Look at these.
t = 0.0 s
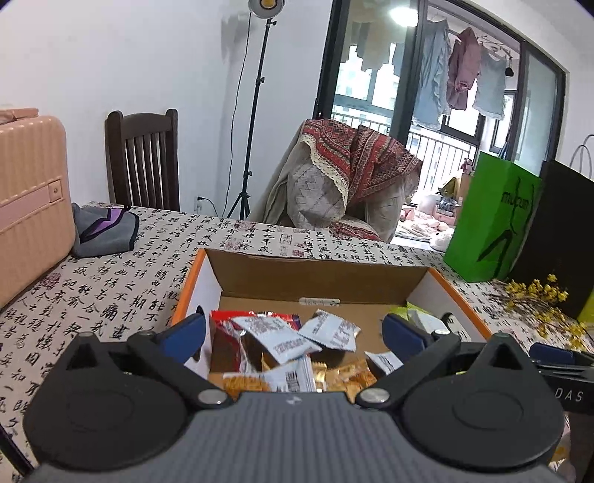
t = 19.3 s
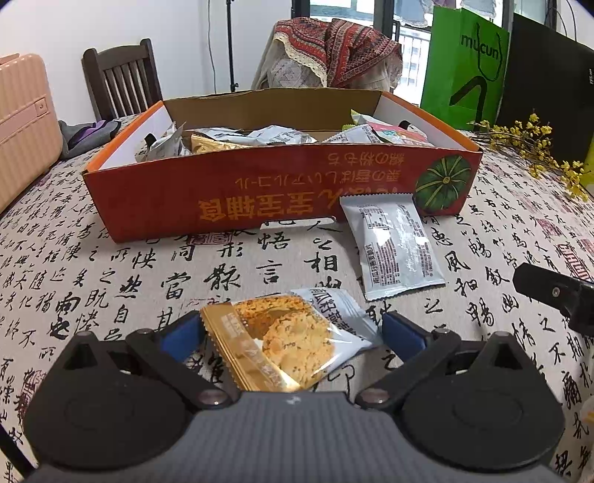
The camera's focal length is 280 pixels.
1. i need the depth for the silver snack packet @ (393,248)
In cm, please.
Roughly 17.9 cm.
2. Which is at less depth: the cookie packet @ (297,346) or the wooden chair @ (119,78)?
Should be the cookie packet.
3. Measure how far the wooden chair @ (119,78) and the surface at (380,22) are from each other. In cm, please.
roughly 168.5 cm
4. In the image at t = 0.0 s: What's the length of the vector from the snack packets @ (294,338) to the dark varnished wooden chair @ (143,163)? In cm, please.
Roughly 82.2 cm.
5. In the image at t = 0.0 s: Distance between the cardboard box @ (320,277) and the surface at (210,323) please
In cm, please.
They're about 15.4 cm apart.
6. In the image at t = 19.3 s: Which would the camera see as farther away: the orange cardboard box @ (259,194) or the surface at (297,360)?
That would be the orange cardboard box @ (259,194).
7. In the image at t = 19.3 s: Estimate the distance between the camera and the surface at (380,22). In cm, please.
It's roughly 137.0 cm from the lens.
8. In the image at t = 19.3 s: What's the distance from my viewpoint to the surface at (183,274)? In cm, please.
Close to 18.2 cm.
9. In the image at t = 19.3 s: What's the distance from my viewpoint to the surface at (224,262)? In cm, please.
I'd say 19.1 cm.
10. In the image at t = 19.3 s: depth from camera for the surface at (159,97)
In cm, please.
Its depth is about 91.6 cm.
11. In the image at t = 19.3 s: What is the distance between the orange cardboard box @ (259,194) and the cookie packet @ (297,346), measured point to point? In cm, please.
Around 11.1 cm.
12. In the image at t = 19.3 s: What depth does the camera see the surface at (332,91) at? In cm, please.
34.6 cm from the camera.
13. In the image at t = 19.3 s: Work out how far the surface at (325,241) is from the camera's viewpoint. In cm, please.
Its depth is about 20.8 cm.
